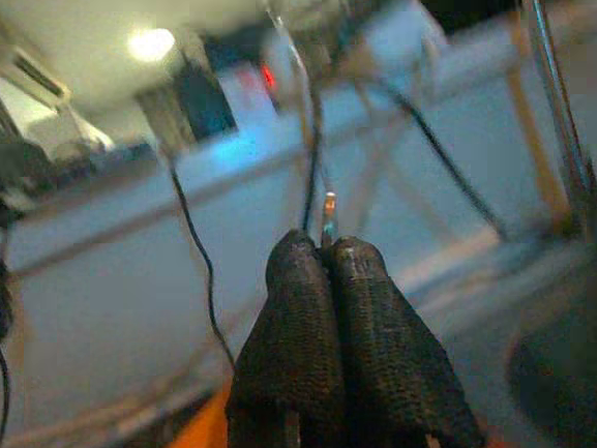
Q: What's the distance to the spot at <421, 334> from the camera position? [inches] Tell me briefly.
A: Looking through the camera, the spot at <421, 334> is about 2.6 inches away.
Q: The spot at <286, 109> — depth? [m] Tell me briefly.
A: The depth of the spot at <286, 109> is 0.376 metres.
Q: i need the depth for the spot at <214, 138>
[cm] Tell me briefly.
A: Measured from the camera, the spot at <214, 138> is 36.4 centimetres away.
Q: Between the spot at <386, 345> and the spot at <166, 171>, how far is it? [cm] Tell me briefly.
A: The distance from the spot at <166, 171> to the spot at <386, 345> is 32.6 centimetres.
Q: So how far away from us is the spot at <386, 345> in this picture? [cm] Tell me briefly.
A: The estimated depth of the spot at <386, 345> from the camera is 6.2 centimetres.
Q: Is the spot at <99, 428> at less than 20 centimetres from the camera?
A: No.
